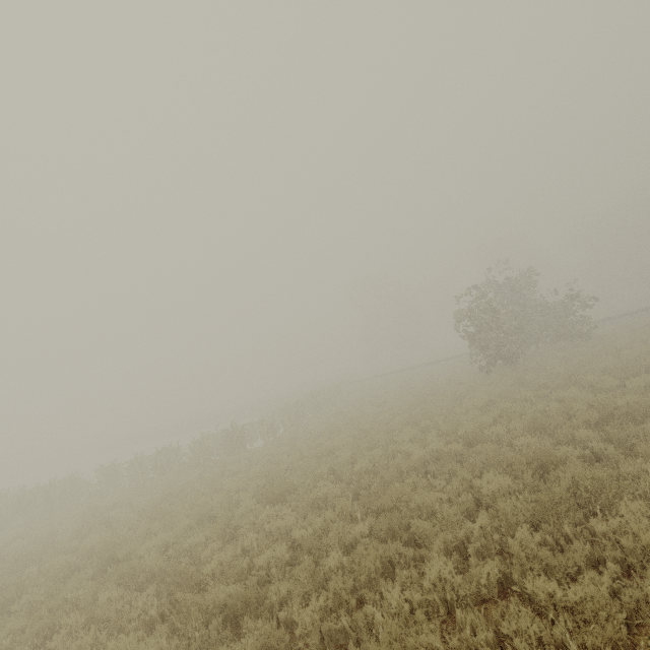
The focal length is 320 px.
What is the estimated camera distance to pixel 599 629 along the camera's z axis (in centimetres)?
348

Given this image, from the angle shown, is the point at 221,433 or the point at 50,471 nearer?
the point at 221,433

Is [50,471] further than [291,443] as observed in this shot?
Yes

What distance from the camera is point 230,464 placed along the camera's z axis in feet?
51.6

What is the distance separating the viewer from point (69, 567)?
9.09 m

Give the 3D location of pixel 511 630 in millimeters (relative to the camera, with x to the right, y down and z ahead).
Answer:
(2109, 3454, 3678)

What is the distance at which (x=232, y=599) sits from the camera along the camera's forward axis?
5.16m

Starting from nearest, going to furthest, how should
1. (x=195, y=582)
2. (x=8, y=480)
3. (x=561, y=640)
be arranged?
1. (x=561, y=640)
2. (x=195, y=582)
3. (x=8, y=480)

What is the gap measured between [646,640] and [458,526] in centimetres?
274

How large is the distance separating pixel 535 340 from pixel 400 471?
707 inches

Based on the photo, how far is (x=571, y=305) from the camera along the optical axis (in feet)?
71.2

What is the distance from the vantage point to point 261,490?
10844 millimetres

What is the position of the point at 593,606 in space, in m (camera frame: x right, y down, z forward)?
(2.92, 3.06, 3.53)

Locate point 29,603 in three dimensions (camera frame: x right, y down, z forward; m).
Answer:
(-6.96, 6.58, 7.67)

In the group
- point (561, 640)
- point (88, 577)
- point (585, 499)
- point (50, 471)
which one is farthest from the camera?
point (50, 471)

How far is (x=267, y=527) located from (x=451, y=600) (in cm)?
434

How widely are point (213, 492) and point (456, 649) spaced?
10.8 m

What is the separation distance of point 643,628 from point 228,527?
854cm

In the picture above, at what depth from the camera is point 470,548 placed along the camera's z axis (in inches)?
212

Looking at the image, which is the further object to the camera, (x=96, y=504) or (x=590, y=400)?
(x=96, y=504)
